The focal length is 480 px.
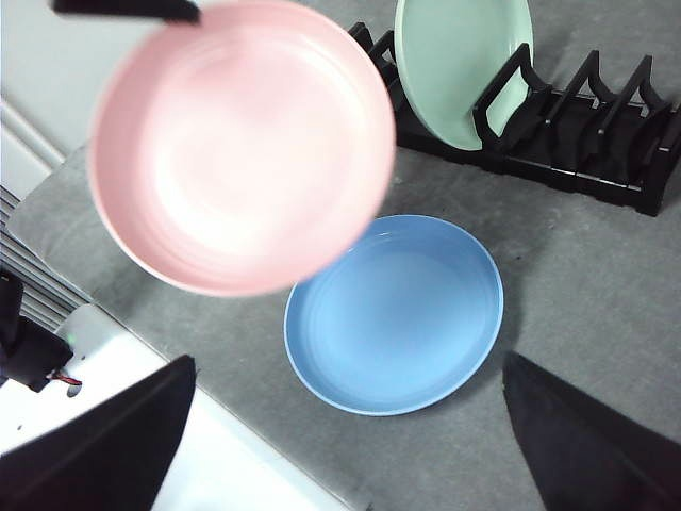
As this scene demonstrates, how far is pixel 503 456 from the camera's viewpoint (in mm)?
348

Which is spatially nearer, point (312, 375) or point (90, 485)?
point (90, 485)

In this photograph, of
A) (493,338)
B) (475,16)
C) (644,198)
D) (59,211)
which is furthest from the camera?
(59,211)

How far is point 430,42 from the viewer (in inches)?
17.85

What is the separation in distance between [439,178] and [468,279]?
0.147 metres

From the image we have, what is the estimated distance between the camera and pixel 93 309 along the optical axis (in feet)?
1.929

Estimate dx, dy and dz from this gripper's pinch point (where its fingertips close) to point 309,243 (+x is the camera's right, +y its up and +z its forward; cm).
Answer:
(-2.8, 3.7, 20.1)

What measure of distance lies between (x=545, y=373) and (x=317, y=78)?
0.930ft

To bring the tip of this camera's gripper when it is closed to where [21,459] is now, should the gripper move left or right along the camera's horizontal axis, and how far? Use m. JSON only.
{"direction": "left", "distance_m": 0.053}

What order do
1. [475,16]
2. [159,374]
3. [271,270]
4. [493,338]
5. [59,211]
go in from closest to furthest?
[159,374]
[271,270]
[493,338]
[475,16]
[59,211]

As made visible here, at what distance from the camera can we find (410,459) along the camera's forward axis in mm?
368

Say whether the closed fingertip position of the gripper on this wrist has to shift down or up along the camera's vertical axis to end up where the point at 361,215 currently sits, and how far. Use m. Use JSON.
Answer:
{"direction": "up", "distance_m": 0.055}

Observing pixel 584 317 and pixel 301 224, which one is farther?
pixel 584 317

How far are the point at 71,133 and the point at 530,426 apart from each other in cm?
165.8

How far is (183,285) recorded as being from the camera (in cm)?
31.0

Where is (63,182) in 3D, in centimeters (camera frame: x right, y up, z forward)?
(-46.8, 11.7, 79.0)

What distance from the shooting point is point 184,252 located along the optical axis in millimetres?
330

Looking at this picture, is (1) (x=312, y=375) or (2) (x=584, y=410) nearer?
(2) (x=584, y=410)

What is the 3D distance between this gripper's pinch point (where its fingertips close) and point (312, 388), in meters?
0.288

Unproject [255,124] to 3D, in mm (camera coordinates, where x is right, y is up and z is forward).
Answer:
(-66, 93, 343)

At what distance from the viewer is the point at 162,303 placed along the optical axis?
55.4 cm

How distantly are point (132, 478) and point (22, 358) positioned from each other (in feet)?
1.675

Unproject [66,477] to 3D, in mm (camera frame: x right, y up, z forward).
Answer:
(-44, -35, 75)

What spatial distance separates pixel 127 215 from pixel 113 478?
27.0 centimetres

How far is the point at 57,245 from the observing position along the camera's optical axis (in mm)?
691

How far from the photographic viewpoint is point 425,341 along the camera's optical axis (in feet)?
1.335

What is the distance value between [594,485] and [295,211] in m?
0.271
